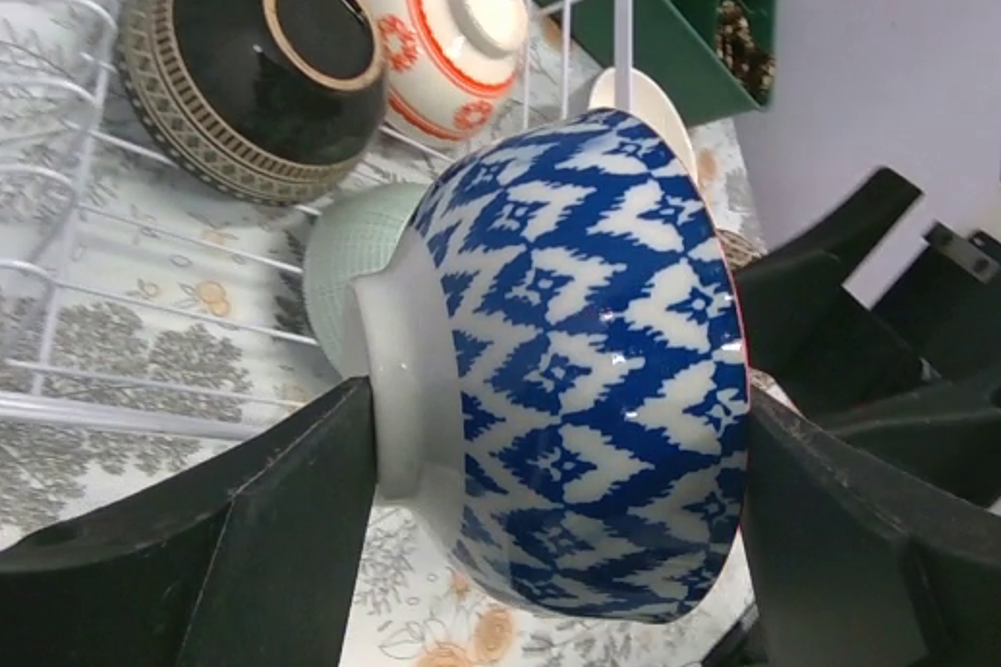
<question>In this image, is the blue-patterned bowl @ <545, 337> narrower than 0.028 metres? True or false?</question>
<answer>false</answer>
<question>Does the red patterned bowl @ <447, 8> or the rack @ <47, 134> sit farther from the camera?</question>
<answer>the red patterned bowl</answer>
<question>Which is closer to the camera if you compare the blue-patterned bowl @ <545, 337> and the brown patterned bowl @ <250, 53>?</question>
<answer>the blue-patterned bowl</answer>
